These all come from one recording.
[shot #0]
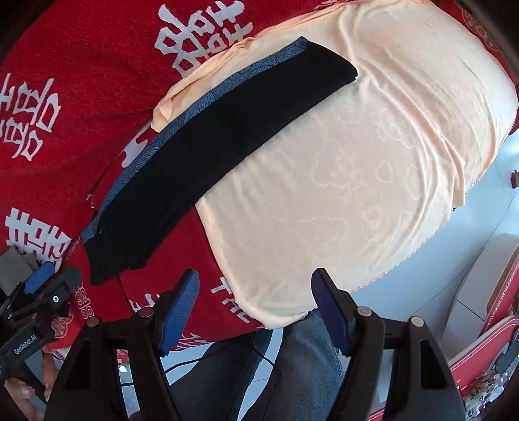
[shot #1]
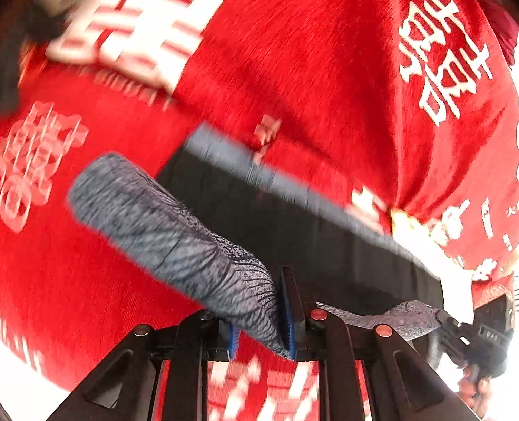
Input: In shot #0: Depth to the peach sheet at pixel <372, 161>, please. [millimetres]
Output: Its depth is about 240 millimeters.
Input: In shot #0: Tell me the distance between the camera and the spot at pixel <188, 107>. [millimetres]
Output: Depth: 307 millimeters.
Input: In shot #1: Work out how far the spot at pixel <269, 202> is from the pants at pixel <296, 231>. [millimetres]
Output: Somewhere around 53 millimeters.
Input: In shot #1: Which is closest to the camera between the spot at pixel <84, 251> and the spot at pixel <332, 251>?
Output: The spot at pixel <84, 251> is closest.
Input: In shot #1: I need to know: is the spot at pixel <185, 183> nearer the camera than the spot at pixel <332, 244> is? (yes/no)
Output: yes
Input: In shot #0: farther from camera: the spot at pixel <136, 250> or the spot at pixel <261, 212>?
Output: The spot at pixel <136, 250> is more distant.
